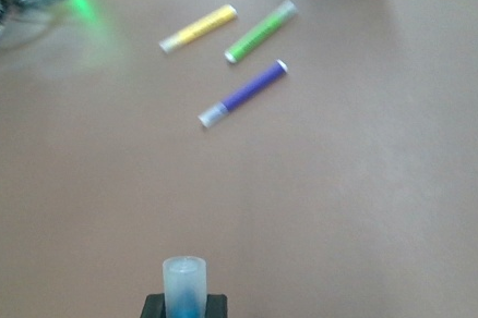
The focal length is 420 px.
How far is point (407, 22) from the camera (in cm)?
52.5
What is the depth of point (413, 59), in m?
0.48
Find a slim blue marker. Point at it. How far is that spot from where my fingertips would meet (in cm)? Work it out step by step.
Where the fingertips would meet: at (186, 317), depth ≈ 16.4 cm
Slim blue marker: at (227, 105), depth ≈ 54.3 cm
Forward = object depth - fingertip depth = 54.3 - 16.4 = 37.9 cm
Right of the fingertips ≈ 2.8 cm
Down from the fingertips ≈ -13.5 cm
Straight-line distance = √(forward² + right² + down²) = √(37.9² + 2.8² + (-13.5)²) = 40.3 cm
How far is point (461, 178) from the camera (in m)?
0.38
